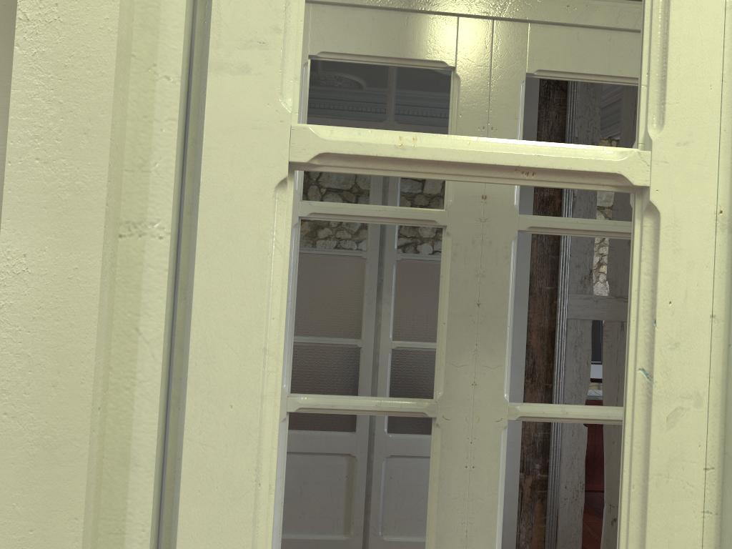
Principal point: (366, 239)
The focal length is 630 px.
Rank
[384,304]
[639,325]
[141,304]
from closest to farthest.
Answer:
[141,304], [639,325], [384,304]

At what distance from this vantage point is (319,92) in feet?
9.72

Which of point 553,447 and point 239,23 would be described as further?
point 553,447

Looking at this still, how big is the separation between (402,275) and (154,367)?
2443 millimetres

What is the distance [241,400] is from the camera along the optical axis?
561mm

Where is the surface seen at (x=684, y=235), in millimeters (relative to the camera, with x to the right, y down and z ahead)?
(300, -3, 597)

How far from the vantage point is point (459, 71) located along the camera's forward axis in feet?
4.78

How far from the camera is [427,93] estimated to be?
3004mm

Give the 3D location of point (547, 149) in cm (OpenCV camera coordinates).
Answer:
(17, -8, 60)

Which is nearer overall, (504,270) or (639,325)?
(639,325)

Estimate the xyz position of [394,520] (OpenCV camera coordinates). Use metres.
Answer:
(0.13, 1.31, 2.95)

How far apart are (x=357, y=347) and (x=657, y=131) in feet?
8.02

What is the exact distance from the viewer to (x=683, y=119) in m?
0.60

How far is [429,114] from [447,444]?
1892 millimetres

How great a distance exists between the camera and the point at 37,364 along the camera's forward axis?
510 millimetres

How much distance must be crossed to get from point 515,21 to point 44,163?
122 centimetres

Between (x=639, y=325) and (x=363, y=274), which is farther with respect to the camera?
(x=363, y=274)

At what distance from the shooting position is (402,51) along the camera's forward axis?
145 cm

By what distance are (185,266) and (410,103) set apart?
2.53 metres

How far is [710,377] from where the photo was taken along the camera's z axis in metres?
0.62

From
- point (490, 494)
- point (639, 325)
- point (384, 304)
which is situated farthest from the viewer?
point (384, 304)

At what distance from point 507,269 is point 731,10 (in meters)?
0.88

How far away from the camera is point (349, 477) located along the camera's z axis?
2.93 m
